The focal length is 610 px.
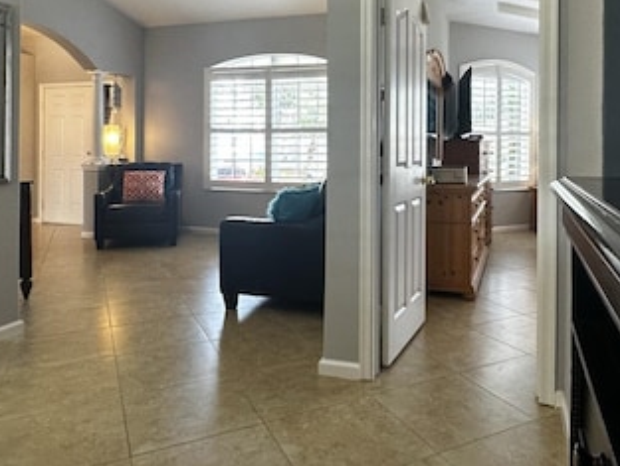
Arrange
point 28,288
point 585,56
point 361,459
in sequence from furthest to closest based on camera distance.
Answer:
1. point 28,288
2. point 361,459
3. point 585,56

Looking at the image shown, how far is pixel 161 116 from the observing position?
814cm

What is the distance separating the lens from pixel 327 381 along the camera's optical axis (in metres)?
3.00

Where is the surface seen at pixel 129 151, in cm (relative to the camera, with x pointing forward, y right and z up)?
(800, -232, 109)

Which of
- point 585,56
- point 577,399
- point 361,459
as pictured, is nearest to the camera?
point 577,399

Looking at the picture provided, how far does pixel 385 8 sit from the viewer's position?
279 centimetres

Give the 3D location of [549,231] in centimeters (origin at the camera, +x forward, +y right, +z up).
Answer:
(264, 106, 2)

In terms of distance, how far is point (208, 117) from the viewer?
7.93 meters

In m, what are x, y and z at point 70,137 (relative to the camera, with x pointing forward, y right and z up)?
(8.88, -3.41, 1.40)

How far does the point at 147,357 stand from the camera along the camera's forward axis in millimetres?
3420

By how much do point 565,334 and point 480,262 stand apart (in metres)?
2.60

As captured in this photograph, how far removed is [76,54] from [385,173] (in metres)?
5.46

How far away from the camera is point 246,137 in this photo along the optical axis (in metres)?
7.90

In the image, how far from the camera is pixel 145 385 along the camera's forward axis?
9.97 ft

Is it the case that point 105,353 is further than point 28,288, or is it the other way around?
point 28,288

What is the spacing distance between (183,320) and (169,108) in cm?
465

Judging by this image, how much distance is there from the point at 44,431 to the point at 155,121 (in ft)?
20.0

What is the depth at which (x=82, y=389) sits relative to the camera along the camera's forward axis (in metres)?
3.01

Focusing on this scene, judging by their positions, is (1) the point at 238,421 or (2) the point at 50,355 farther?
(2) the point at 50,355

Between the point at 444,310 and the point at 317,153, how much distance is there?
3874mm

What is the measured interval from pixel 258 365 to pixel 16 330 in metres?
1.55

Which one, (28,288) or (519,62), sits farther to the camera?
(519,62)

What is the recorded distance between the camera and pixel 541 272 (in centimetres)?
266
